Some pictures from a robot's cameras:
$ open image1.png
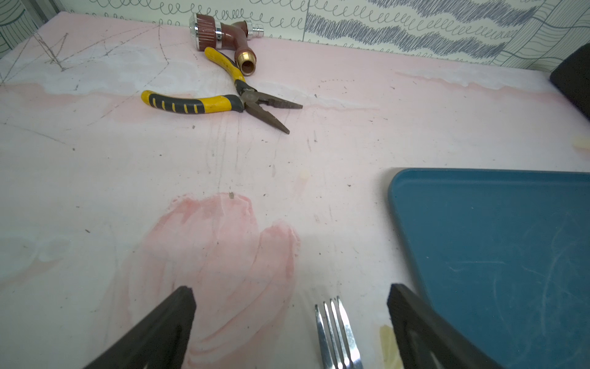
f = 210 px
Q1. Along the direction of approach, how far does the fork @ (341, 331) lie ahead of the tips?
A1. 1.4cm

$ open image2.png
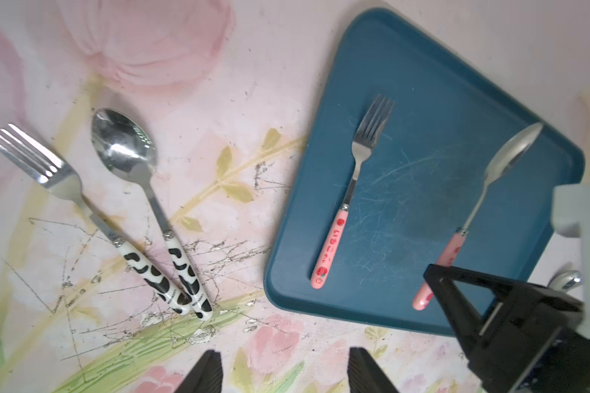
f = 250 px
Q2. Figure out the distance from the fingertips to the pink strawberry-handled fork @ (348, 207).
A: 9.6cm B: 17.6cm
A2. B

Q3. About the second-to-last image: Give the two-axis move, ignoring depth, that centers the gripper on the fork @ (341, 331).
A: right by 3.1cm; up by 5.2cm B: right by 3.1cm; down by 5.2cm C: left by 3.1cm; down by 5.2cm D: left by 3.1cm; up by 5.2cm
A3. B

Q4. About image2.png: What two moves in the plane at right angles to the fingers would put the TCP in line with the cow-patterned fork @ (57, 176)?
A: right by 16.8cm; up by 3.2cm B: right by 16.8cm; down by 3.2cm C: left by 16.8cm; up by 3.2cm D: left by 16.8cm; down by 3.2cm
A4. C

